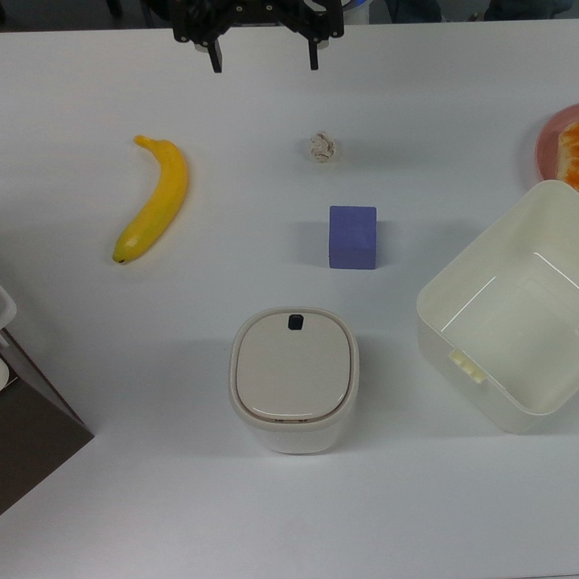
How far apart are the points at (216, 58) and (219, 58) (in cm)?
1.5
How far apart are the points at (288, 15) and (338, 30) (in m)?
0.049
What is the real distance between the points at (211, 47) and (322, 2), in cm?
11.7
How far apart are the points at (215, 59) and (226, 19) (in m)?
0.060
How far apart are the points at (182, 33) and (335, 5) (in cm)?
14.0
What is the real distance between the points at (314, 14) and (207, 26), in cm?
9.8
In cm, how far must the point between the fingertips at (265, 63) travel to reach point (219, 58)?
4.4
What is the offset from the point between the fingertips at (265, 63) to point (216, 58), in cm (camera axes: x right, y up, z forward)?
-4.3, -0.3, -2.3
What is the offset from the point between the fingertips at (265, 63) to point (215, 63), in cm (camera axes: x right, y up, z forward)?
-4.4, -0.6, -2.0
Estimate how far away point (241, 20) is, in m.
0.631
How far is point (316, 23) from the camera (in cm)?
65.6
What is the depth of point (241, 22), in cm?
63.2
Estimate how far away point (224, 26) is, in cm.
62.7
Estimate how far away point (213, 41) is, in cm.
65.1
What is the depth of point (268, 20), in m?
0.633
